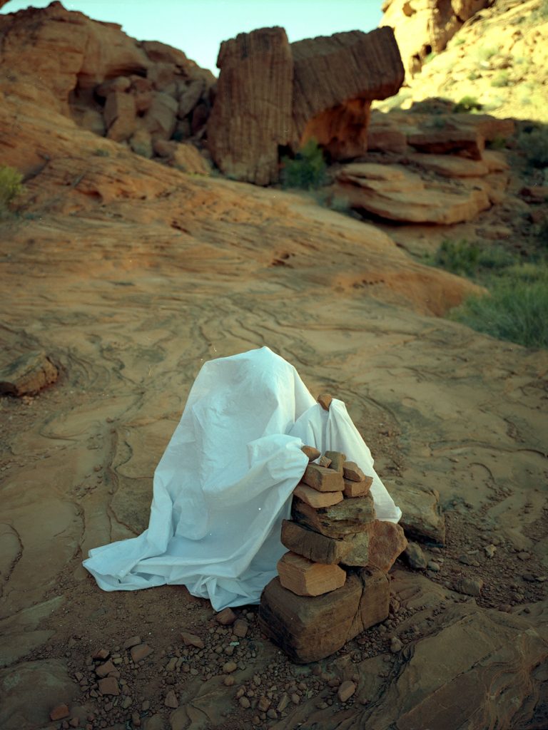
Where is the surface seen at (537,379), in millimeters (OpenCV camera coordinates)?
(2416, 134, 5051)

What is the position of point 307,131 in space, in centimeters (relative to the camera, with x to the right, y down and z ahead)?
(83, -570, 1345)

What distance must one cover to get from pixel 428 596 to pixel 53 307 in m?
4.68

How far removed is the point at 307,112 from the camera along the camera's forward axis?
13.1 meters

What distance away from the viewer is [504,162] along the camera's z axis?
49.4ft

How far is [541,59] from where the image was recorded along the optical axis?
1962 centimetres

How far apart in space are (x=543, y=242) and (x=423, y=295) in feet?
19.1

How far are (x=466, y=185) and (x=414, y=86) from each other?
12.5 metres

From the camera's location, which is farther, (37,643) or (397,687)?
(37,643)

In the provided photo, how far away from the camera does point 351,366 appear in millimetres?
5285

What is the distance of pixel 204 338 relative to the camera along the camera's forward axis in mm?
5484

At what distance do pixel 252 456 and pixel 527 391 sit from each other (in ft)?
11.5

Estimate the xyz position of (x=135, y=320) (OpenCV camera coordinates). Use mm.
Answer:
(-1432, -460, 5688)

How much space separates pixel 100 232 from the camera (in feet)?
23.2

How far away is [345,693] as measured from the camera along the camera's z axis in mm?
1919

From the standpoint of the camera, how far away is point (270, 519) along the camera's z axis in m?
2.26

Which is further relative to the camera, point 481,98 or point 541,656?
point 481,98

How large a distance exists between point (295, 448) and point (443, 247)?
33.1ft

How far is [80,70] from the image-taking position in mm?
12039

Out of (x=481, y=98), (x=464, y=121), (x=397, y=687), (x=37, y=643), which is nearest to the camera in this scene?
(x=397, y=687)

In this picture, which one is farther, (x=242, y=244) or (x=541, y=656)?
(x=242, y=244)

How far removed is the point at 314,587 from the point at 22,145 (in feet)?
28.9

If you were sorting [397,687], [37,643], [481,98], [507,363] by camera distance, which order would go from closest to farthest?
[397,687] < [37,643] < [507,363] < [481,98]
